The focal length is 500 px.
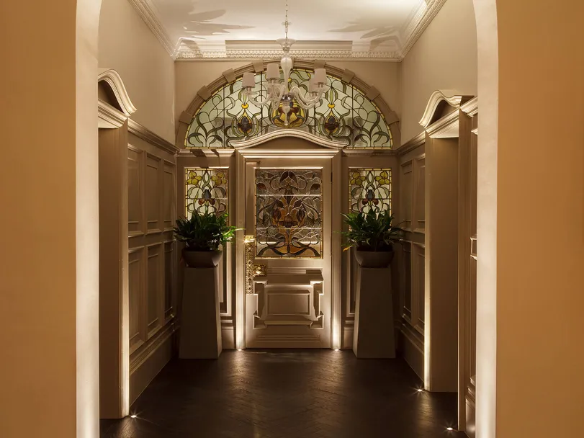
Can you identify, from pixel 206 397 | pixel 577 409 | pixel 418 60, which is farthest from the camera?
pixel 418 60

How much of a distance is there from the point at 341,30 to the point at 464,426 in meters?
4.00

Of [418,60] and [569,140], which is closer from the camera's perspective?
[569,140]

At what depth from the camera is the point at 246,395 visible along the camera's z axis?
13.8 feet

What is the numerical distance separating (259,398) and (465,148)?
2583mm

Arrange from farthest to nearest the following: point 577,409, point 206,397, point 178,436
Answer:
point 206,397 > point 178,436 > point 577,409

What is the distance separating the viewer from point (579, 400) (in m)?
1.94

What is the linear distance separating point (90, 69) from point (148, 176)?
2.69m

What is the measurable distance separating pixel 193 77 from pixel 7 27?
4.05 meters

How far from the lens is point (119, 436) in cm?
342

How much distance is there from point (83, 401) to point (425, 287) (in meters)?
3.16

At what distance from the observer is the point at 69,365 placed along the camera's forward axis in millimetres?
1982

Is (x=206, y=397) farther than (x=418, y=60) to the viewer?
No

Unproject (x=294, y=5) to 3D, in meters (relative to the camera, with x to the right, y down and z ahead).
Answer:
(0.02, -1.99, 4.62)

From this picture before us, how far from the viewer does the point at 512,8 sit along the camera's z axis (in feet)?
6.57

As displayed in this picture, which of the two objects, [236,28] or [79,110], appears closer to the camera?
[79,110]

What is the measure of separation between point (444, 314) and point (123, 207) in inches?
110

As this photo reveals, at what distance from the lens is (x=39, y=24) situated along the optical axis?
1981 mm

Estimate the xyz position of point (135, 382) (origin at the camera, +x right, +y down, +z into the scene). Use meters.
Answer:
(-1.32, 1.38, 4.18)

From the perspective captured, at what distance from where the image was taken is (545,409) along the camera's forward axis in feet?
6.46

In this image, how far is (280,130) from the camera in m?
5.74

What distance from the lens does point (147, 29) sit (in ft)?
15.4

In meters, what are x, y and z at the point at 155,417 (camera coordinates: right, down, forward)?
(-1.03, 1.50, 3.75)
